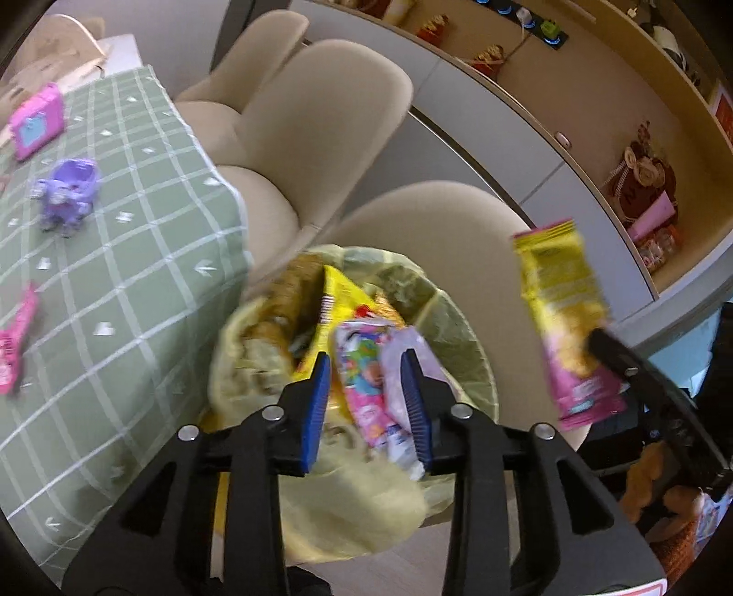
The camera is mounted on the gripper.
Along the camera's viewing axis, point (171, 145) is 23.8 cm out.
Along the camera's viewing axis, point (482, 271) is 26.4 cm out.
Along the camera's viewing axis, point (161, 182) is 21.3 cm out.
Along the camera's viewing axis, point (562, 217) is 53.1 cm out.
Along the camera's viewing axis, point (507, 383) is 24.7 cm out.
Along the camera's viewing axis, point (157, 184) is 20.9 cm out.
